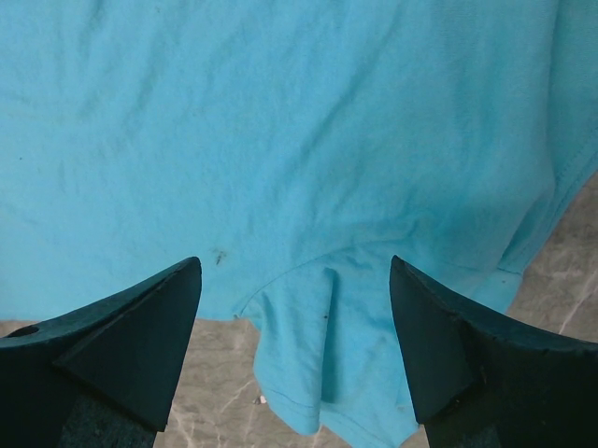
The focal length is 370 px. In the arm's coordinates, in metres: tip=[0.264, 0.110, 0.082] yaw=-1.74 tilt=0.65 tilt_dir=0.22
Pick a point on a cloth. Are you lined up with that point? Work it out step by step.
Cloth: at (293, 144)
Where the gripper would land if lowered straight down: (333, 220)
Error right in the image ~ -0.023 m
Error up in the image ~ 0.044 m
Image right, in the arm's axes = (cos(yaw), sin(yaw)) = (cos(-1.74), sin(-1.74)) = (-0.168, -0.986)
Image up, in the arm's axes = (-sin(yaw), cos(yaw)) = (0.986, -0.168)
Move = error right * image right + error up * image up = -0.023 * (-0.168, -0.986) + 0.044 * (0.986, -0.168) = (0.047, 0.015) m
Goal = tip + move = (0.264, 0.110) + (0.047, 0.015) = (0.311, 0.125) m
Distance to move = sqrt(0.047**2 + 0.015**2) = 0.049 m
Lined up (within 0.02 m)? 0.049 >= 0.02, so no
